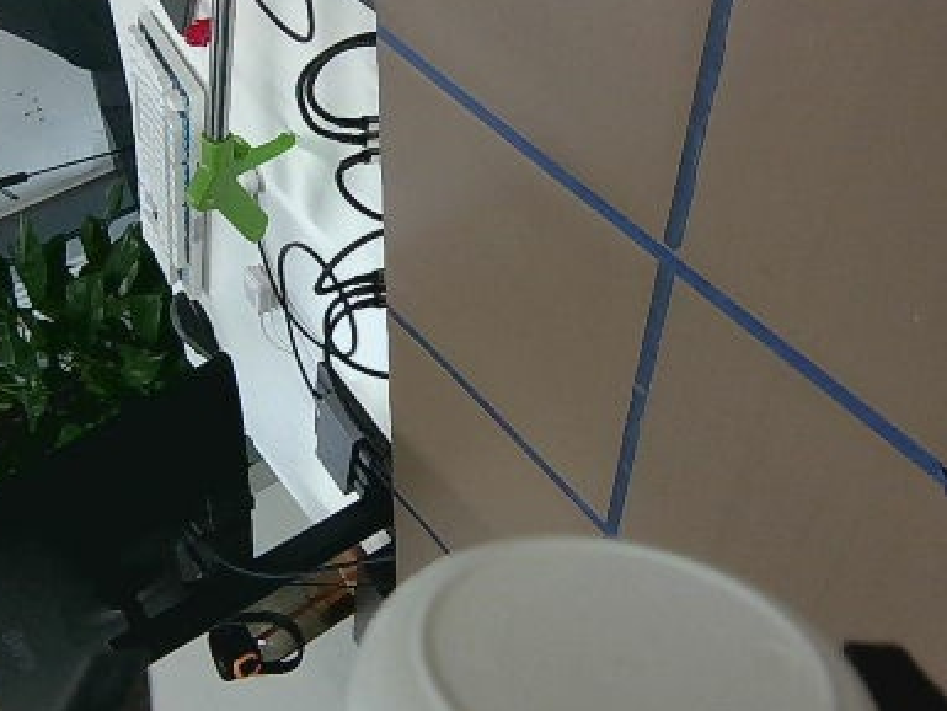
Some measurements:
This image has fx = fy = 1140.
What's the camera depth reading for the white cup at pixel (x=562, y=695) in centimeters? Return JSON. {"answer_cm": 11.1}
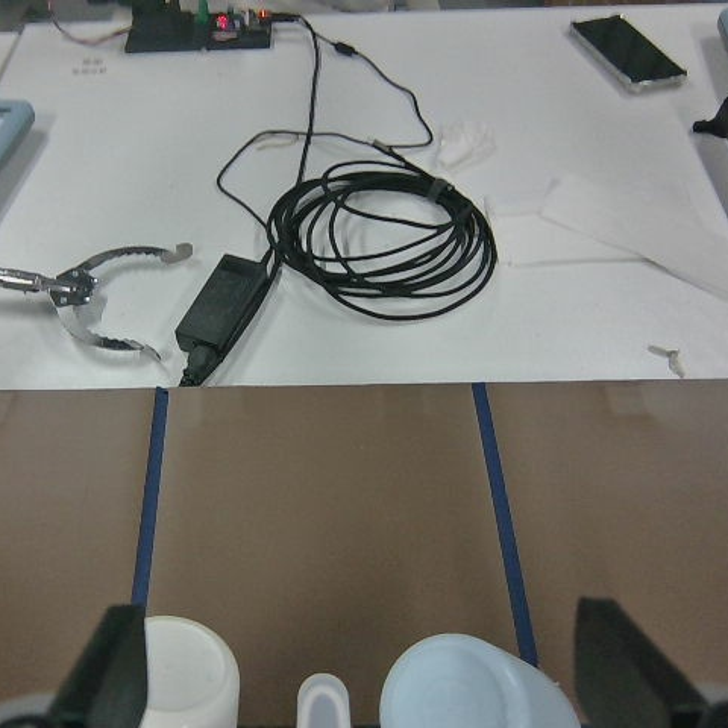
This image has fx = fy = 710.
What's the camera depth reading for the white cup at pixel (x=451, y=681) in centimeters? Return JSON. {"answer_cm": 27.6}
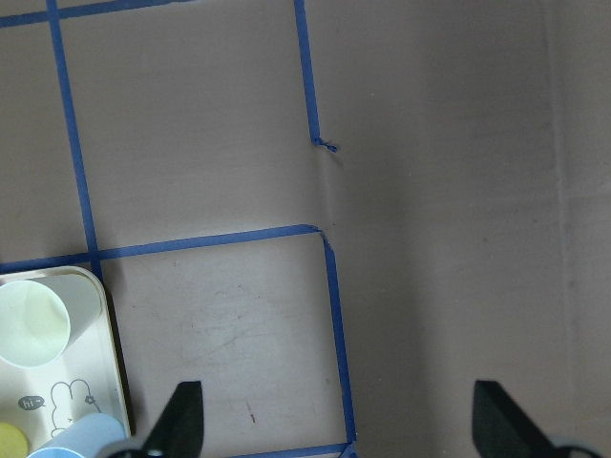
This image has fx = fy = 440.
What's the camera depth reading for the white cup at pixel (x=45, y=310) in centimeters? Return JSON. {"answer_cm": 45.9}
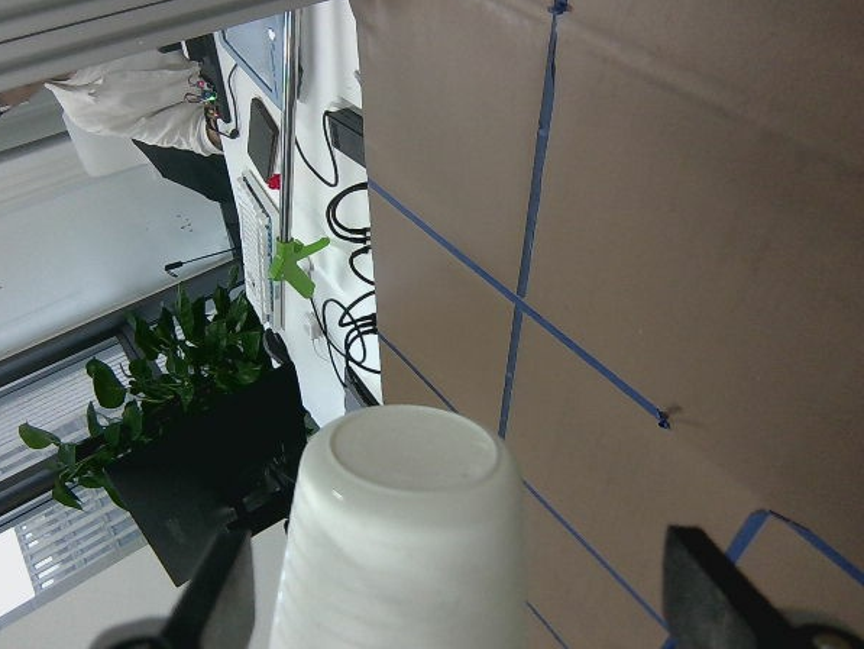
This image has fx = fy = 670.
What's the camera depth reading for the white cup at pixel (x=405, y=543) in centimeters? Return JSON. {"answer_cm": 15.1}
